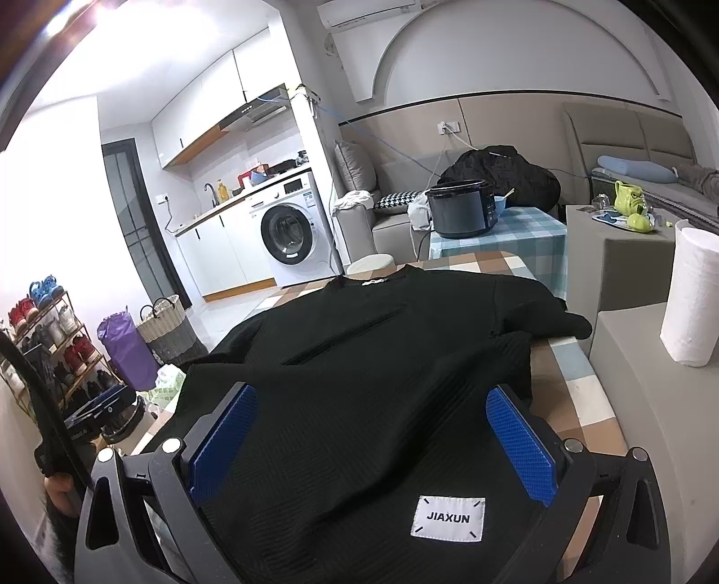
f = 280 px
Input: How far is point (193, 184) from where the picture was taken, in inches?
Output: About 106.0 in.
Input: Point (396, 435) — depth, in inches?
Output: About 9.0 in.
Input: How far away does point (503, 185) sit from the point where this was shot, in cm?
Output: About 138.0 cm.
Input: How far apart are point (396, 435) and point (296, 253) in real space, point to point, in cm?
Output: About 209.8 cm.
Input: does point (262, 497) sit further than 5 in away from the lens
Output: Yes.
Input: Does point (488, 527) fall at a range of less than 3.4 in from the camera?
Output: No.
